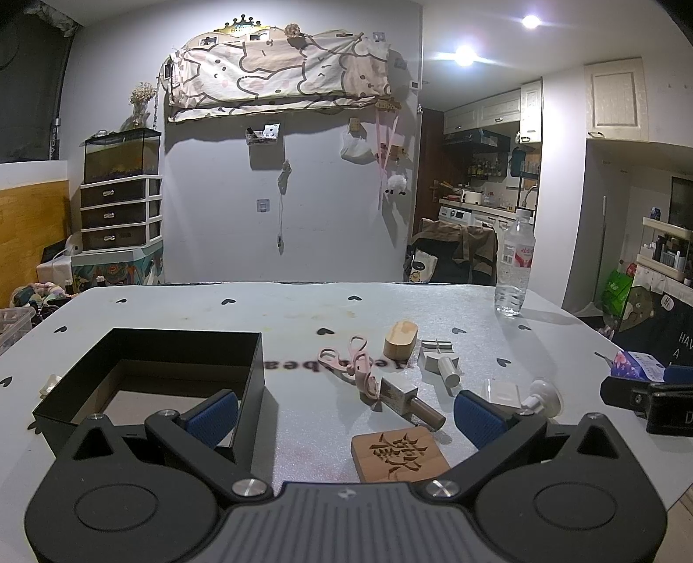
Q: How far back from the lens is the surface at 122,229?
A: 1048 mm.
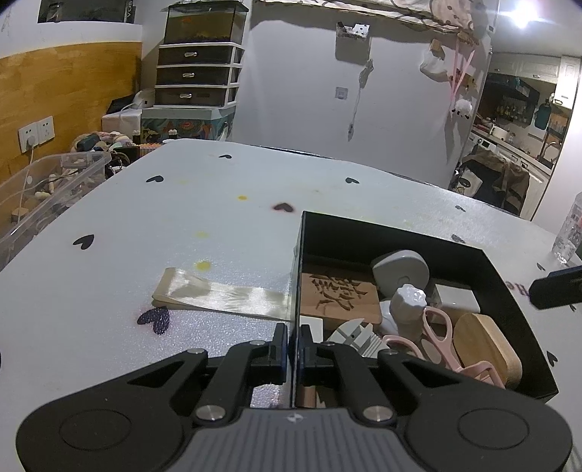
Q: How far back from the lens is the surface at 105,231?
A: 286 mm.
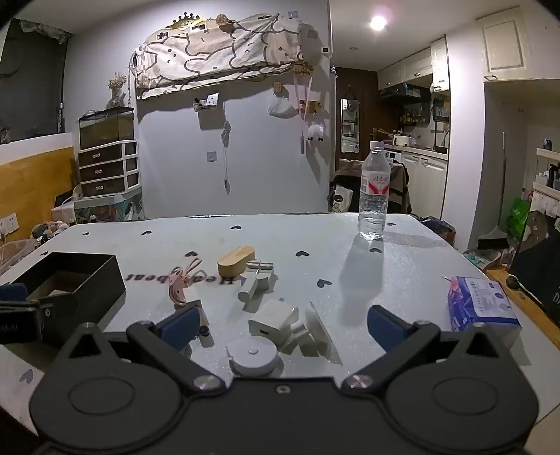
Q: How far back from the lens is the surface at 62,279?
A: 354 mm.
